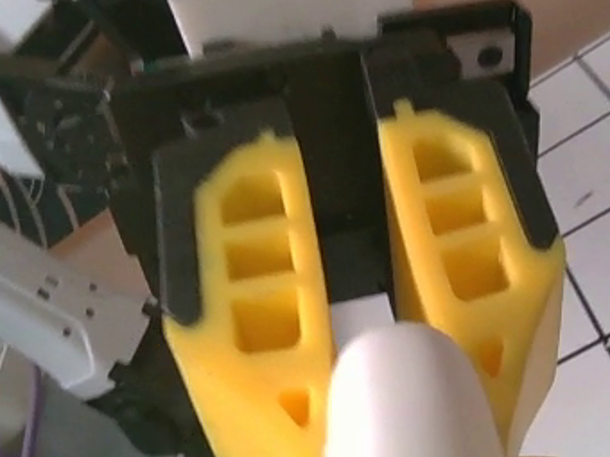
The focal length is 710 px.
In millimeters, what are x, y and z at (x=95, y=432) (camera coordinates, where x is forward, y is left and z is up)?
(730, 206, -204)

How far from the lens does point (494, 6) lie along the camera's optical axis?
15.8cm

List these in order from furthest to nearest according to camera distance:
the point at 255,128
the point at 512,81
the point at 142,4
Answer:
the point at 142,4, the point at 512,81, the point at 255,128

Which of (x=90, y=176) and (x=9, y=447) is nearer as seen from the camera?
(x=90, y=176)

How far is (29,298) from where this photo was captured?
1.438 feet

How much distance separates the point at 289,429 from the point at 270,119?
61mm

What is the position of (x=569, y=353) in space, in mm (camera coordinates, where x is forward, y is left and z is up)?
(436, -169, -80)

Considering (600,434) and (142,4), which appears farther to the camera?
(600,434)

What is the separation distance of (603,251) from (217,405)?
0.421 meters

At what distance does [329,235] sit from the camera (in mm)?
166

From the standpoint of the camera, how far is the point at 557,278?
112mm

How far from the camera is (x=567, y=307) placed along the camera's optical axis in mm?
460

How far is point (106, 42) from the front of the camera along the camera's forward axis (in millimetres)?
259

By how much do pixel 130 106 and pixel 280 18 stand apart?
0.121 feet

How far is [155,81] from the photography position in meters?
0.146

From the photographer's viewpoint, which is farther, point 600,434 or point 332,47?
point 600,434

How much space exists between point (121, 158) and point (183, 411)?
1.118 ft

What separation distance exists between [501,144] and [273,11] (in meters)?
0.058

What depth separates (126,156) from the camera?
0.153m

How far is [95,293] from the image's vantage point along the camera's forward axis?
1.529ft

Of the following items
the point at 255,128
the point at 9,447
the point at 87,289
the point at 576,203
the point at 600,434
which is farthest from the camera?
the point at 9,447

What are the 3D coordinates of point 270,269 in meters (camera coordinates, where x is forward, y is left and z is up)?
(0.122, 0.006, -0.007)

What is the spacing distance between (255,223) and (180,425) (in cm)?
38.4
